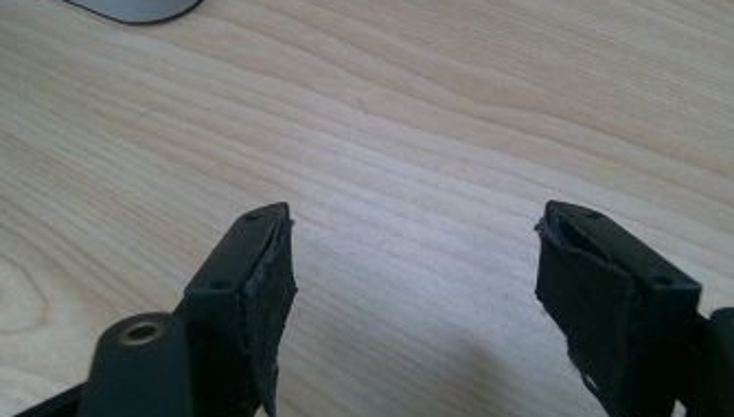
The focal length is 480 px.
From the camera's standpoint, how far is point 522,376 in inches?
4.63

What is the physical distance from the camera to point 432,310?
0.411 ft

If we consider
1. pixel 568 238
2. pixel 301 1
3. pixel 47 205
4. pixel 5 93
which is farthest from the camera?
pixel 301 1

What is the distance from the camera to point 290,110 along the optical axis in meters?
0.159

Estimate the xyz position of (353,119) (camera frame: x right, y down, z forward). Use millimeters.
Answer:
(-4, -29, 157)

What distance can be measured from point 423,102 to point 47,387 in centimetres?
13.2

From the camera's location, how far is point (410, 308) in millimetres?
125

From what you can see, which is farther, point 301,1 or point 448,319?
point 301,1

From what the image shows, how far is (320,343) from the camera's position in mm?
120

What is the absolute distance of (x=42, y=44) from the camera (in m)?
0.170

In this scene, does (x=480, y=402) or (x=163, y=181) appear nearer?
(x=480, y=402)

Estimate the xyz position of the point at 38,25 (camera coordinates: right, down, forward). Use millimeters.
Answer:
(-120, -67, 175)

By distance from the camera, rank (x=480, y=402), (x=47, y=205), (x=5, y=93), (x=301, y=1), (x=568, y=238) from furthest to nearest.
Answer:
(x=301, y=1)
(x=5, y=93)
(x=47, y=205)
(x=480, y=402)
(x=568, y=238)

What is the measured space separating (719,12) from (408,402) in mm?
208

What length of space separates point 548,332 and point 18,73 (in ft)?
0.615

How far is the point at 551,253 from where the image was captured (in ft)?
0.289

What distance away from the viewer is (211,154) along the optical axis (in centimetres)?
14.8

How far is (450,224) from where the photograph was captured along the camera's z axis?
0.139 metres

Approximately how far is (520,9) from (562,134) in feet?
0.215

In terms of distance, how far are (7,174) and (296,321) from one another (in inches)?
3.87

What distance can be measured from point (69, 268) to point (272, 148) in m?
0.065

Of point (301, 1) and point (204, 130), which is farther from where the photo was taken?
point (301, 1)

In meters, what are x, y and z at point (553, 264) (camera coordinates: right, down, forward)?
(0.035, 0.010, 0.088)
